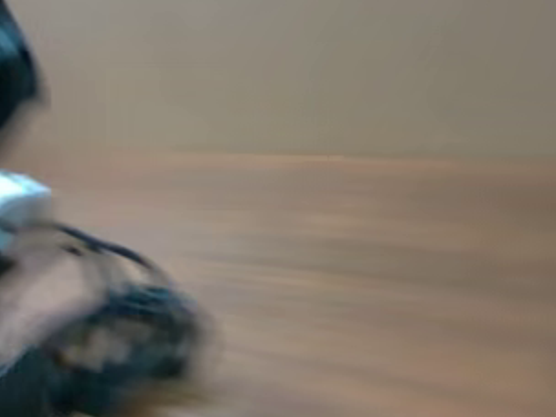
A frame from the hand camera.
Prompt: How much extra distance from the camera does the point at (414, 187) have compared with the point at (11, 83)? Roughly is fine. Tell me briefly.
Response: Around 27 cm deeper.

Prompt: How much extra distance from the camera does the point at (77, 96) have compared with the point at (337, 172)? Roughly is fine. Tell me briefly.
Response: Around 20 cm deeper.

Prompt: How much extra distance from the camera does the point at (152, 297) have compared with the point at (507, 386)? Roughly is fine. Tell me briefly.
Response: Around 8 cm deeper.

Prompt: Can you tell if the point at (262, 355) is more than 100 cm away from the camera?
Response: No.

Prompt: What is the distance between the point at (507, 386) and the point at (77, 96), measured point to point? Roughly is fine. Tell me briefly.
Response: approx 71 cm

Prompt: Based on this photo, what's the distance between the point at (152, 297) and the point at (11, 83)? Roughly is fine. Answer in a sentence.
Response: It's about 17 cm.

